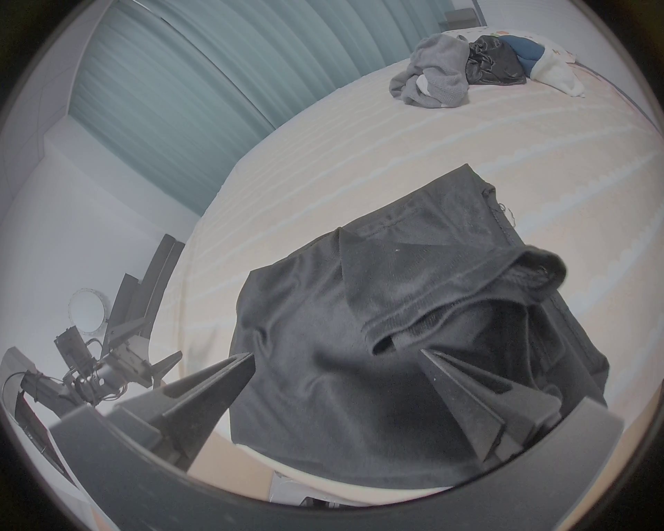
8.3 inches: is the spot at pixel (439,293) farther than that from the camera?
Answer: No
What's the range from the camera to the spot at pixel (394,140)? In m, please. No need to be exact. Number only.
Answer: 0.23
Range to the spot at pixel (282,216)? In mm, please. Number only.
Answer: 298
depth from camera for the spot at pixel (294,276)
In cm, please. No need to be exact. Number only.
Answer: 18
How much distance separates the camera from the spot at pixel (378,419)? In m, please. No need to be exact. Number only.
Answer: 0.09
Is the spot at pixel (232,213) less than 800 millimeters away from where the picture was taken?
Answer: Yes
